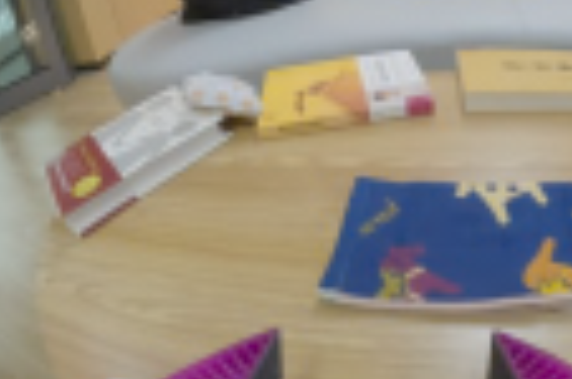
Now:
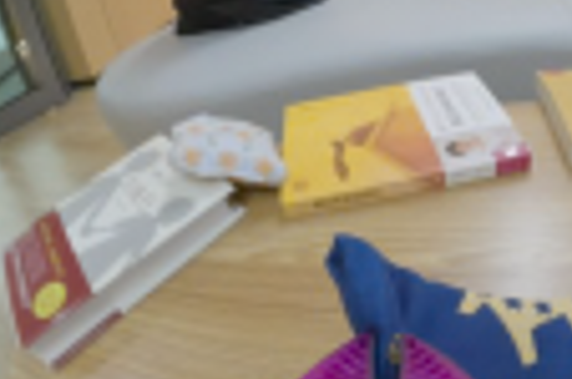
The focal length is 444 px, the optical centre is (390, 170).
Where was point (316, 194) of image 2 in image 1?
[280, 123]
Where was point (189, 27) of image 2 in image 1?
[193, 16]
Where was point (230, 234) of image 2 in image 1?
[220, 148]
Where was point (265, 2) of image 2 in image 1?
out of view
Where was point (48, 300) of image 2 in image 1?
[85, 186]
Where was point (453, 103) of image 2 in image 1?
[385, 69]
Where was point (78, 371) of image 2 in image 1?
[99, 236]
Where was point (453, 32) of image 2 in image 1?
[412, 26]
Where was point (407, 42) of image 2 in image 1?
[373, 33]
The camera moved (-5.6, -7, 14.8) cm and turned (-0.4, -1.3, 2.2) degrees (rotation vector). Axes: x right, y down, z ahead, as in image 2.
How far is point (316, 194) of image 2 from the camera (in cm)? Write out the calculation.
Match in image 1: (280, 123)
Lens distortion: small
Without the rotation = (280, 123) rotated by (0.4, 1.3, -2.2) degrees = (289, 124)
Disparity in y = 124 − 194 = -70 px
Pixels from centre = 124 − 170 = -46 px
Depth = (focal length × move down − pixels from centre × move ahead) ÷ disparity = (444 × (-7) − (-46) × 14.8) ÷ (-70) = (-3108 − (-680.8)) ÷ (-70) = -2427.2 ÷ (-70) = 34.7 cm
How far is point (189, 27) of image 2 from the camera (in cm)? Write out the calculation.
Match in image 1: (193, 16)
Lens distortion: too large to triangulate
Depth by eye ≈ 92.5 cm
